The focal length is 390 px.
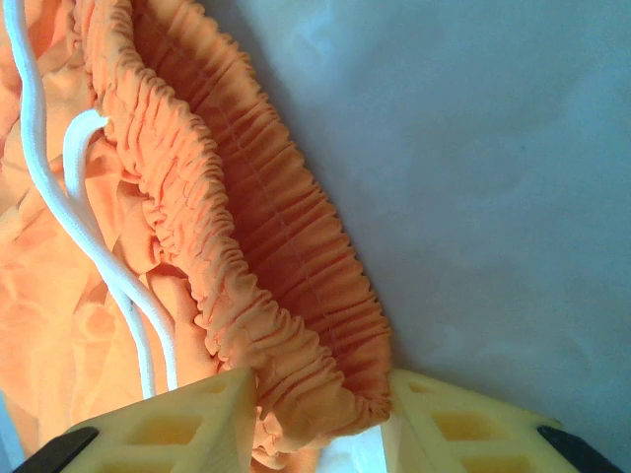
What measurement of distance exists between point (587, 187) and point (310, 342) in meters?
0.060

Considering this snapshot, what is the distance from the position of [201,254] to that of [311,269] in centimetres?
2.6

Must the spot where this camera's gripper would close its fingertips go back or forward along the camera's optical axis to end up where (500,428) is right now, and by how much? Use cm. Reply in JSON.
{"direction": "back", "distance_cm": 2.8}

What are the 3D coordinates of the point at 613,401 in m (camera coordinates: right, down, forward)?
(0.052, 0.028, 0.067)

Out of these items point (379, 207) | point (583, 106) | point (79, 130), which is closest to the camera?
point (583, 106)

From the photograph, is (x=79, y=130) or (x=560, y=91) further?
(x=79, y=130)

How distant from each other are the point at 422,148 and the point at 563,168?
0.025 meters

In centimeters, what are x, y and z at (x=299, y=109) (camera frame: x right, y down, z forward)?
(-0.4, -3.3, 9.6)

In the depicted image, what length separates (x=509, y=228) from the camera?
0.236 ft

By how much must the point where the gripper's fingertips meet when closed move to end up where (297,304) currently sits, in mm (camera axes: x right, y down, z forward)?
(-5, -20, 0)

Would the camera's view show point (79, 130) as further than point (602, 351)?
Yes

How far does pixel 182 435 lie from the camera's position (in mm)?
71

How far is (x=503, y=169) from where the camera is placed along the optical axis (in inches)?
2.77

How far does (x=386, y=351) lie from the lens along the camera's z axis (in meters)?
0.089

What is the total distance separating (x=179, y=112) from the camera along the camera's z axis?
0.303 ft

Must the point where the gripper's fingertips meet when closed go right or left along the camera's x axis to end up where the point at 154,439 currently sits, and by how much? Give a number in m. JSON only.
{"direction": "left", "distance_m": 0.030}

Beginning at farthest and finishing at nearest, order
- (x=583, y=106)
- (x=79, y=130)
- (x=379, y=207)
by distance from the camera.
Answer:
(x=79, y=130) > (x=379, y=207) > (x=583, y=106)

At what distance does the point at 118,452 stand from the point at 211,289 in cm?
3.9

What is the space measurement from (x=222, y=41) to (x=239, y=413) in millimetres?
87

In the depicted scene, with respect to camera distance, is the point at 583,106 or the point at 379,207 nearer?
the point at 583,106

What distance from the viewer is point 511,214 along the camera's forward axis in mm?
71

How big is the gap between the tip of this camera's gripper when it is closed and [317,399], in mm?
9

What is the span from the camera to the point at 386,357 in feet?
0.292

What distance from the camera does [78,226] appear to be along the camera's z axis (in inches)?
4.34

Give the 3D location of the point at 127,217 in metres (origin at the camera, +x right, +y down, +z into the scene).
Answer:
(-0.056, -0.007, 0.115)

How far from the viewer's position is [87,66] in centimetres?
11.1

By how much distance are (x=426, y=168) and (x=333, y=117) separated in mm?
26
